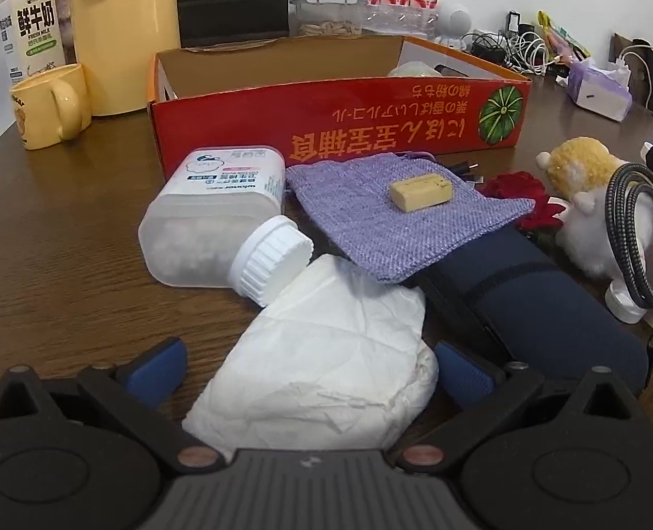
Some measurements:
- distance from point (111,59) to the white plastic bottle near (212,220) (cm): 34.7
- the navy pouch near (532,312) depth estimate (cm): 13.5
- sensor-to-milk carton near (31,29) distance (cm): 32.9
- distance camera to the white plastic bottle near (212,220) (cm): 16.4
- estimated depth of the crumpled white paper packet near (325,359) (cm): 13.7
